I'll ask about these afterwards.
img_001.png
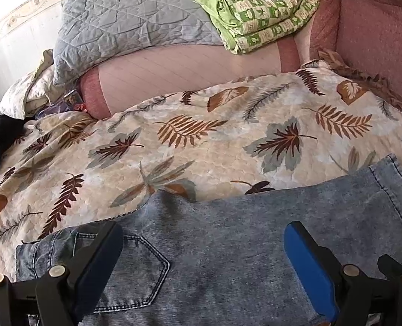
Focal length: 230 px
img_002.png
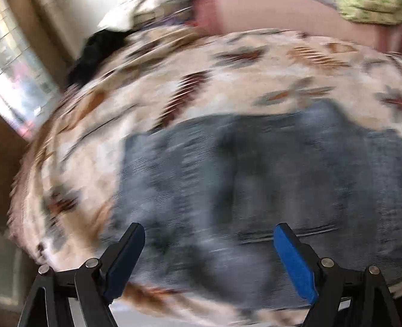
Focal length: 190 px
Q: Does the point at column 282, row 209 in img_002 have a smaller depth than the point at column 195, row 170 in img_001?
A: yes
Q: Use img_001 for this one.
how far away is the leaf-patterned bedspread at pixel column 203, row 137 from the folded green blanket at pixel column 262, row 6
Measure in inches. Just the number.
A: 17.6
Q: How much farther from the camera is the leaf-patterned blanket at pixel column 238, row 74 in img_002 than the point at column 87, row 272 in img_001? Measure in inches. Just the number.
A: 10.0
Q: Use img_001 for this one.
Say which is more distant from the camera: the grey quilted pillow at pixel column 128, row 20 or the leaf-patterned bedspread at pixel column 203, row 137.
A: grey quilted pillow
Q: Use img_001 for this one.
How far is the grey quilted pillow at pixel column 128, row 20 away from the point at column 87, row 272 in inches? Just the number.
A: 29.5
